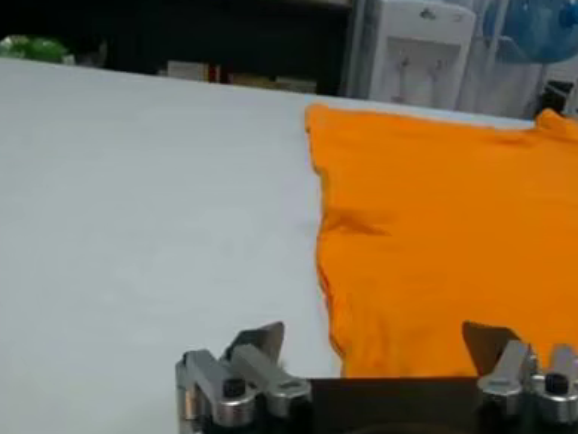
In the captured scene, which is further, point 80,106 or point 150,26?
point 150,26

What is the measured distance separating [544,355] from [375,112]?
0.41 meters

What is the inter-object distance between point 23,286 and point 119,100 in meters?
0.34

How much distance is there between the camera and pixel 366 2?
160.8 centimetres

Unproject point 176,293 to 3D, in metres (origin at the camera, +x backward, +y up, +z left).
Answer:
(-0.280, -0.042, 0.061)

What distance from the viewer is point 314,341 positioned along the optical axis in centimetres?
25.3

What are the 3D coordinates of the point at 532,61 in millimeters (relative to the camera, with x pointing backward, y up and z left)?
(-1488, 500, -783)

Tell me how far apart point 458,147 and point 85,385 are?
1.449 feet

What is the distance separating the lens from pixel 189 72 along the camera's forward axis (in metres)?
1.73

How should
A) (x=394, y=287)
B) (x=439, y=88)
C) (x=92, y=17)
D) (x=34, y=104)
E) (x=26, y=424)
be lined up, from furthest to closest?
1. (x=92, y=17)
2. (x=439, y=88)
3. (x=34, y=104)
4. (x=394, y=287)
5. (x=26, y=424)

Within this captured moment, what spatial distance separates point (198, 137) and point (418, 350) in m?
0.33

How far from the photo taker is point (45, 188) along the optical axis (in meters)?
0.38

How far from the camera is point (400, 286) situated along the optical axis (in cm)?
29.3

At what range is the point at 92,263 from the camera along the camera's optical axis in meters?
0.30

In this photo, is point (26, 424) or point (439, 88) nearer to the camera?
point (26, 424)

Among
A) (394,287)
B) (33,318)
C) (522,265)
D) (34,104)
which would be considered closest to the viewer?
(33,318)

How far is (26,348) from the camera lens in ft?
0.78

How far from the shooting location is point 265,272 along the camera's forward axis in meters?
0.30

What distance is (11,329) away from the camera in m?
0.25

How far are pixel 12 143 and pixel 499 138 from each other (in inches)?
19.70

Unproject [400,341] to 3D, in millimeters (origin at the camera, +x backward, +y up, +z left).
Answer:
(-251, -65, -59)

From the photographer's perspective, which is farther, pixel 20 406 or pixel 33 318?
pixel 33 318

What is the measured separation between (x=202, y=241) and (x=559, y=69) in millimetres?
1940
